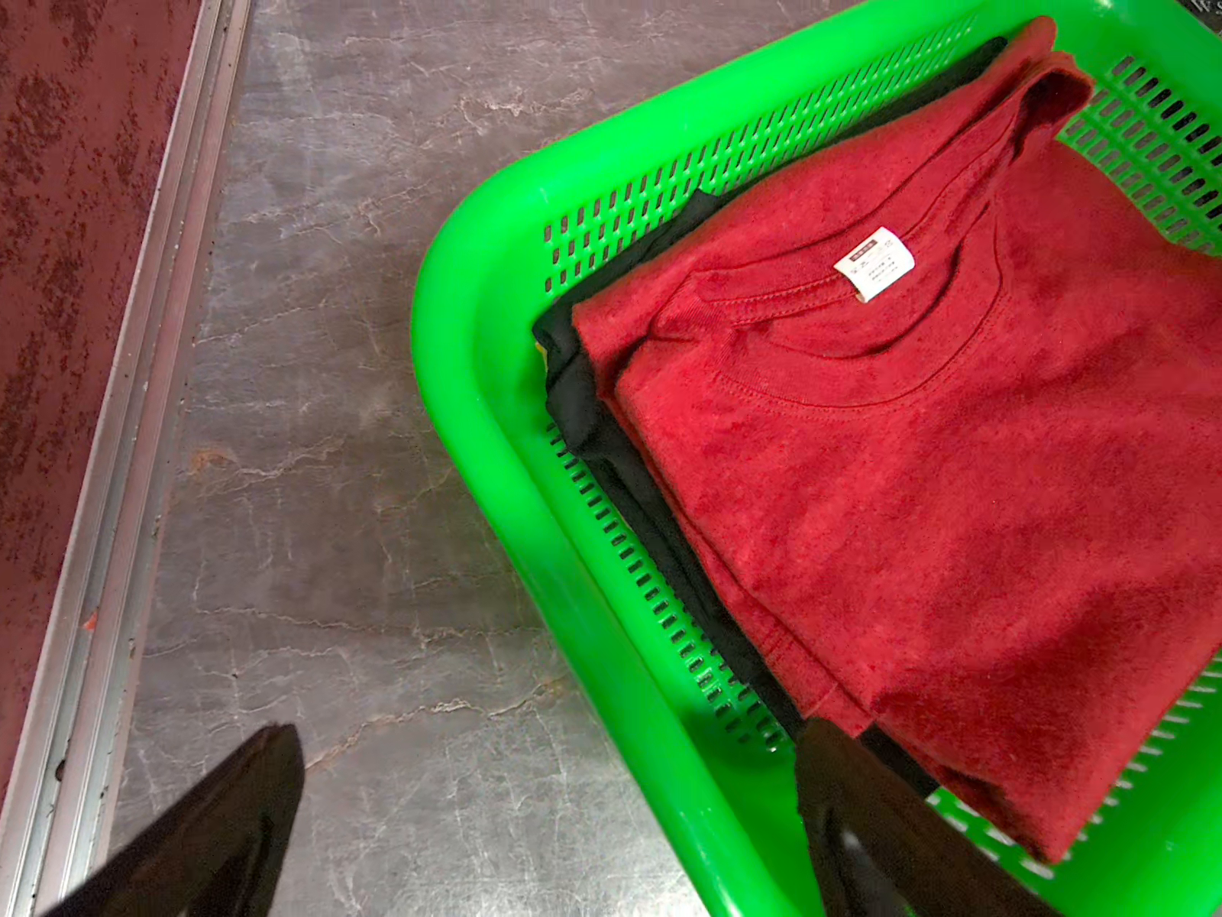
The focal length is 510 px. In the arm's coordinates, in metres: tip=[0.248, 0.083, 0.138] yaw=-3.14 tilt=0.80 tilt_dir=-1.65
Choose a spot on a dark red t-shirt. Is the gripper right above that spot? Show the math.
Dark red t-shirt: pixel (971, 472)
Going straight down, the gripper lands at: (521, 685)
Offset right in the image: about 0.180 m
Offset up in the image: about 0.078 m
Image right, in the arm's axes = (cos(yaw), sin(yaw)) = (cos(-3.14), sin(-3.14)) = (-1.000, -0.002)
Image up, in the arm's axes = (-sin(yaw), cos(yaw)) = (0.002, -1.000)
Move = offset right * image right + offset up * image up = 0.180 * (-1.000, -0.002) + 0.078 * (0.002, -1.000) = (-0.180, -0.078) m
Goal = tip + move = (0.248, 0.083) + (-0.180, -0.078) = (0.068, 0.005) m
Length of the move = sqrt((-0.180)^2 + (-0.078)^2) = 0.196 m
Lined up (within 0.02 m)? 0.196 >= 0.02, so no
